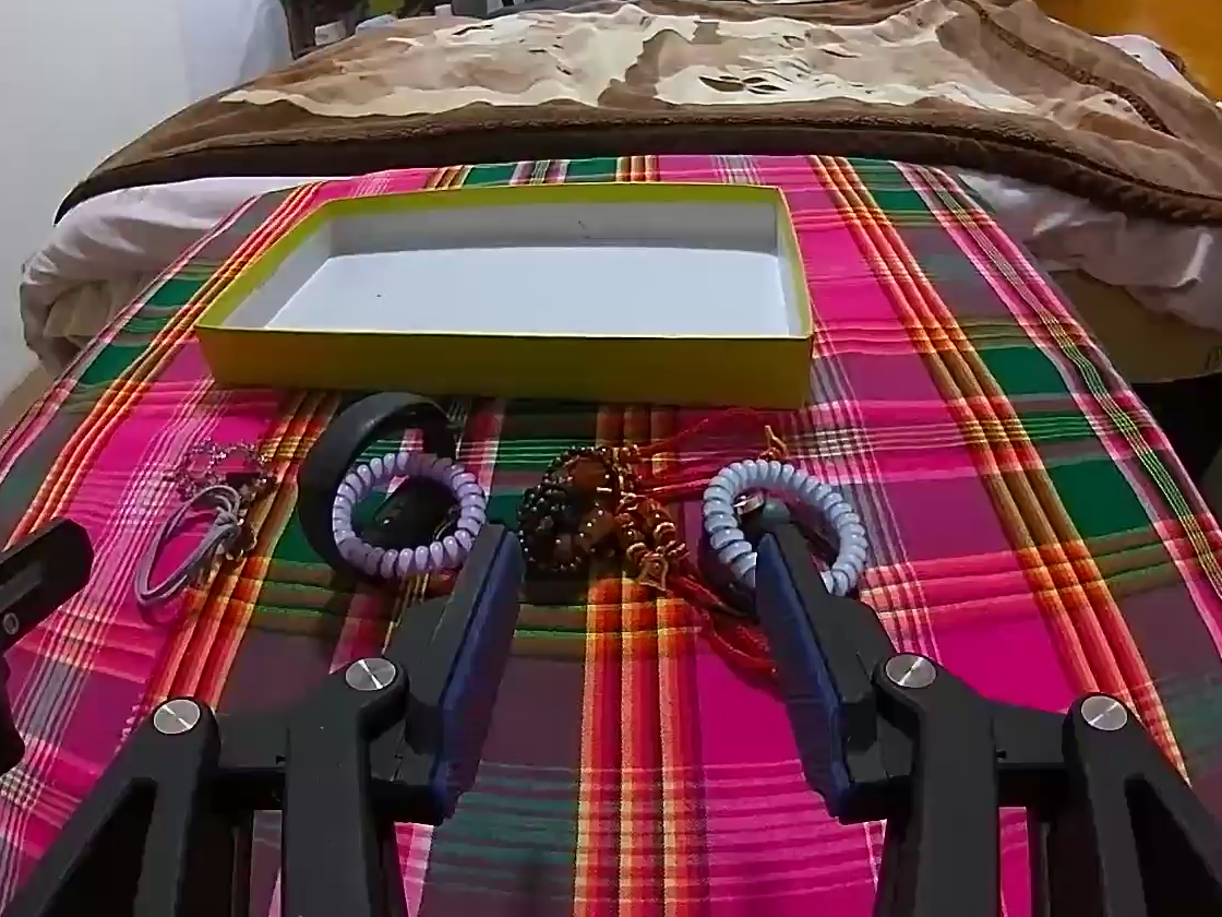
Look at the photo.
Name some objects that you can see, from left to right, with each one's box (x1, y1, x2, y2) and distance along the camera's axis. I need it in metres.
- yellow-green box: [197, 182, 813, 408]; 0.328 m
- black wristband: [296, 392, 456, 575]; 0.211 m
- spiral hair tie: [332, 450, 487, 579]; 0.192 m
- brown beaded bracelet: [518, 445, 687, 587]; 0.203 m
- spiral hair tie: [703, 460, 868, 596]; 0.185 m

